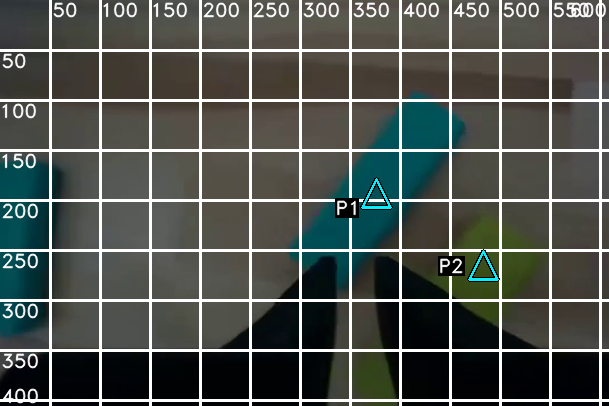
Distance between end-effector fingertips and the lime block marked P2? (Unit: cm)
4.9 centimeters
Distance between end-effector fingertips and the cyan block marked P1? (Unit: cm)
3.4 centimeters
